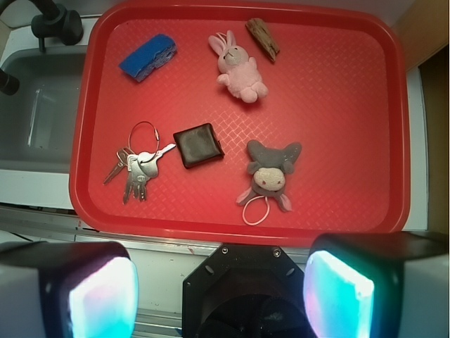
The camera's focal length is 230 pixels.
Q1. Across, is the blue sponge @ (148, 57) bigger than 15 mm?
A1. yes

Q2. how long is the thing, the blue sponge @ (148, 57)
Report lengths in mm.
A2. around 74 mm

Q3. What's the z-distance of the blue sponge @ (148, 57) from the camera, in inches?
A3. around 11.6 in

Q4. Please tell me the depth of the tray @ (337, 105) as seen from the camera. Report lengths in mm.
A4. around 296 mm

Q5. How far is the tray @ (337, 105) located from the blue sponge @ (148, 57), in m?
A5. around 0.254 m

